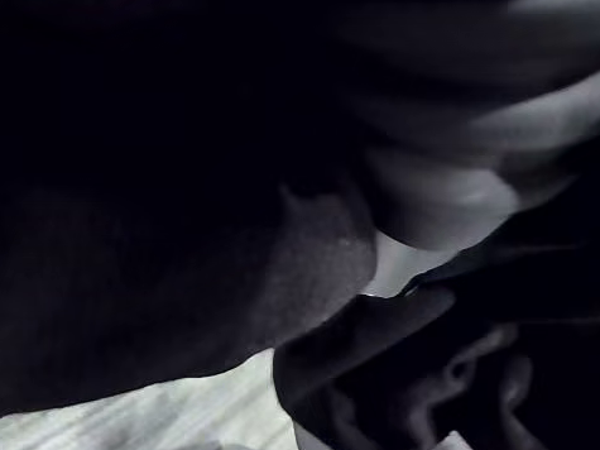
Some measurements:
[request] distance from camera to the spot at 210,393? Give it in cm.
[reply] The depth is 75.3 centimetres.
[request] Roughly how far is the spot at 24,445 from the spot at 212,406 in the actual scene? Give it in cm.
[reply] Looks like 31.9 centimetres.
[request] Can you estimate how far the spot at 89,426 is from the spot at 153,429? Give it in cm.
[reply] It comes to 11.3 centimetres.
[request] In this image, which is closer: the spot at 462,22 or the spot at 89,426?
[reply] Going with the spot at 462,22.
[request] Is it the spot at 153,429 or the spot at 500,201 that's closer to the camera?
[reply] Pretty sure it's the spot at 500,201.
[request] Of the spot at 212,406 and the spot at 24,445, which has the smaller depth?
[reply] The spot at 24,445 sits closer.
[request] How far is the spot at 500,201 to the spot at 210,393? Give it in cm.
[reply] Best guess: 78.5 centimetres.
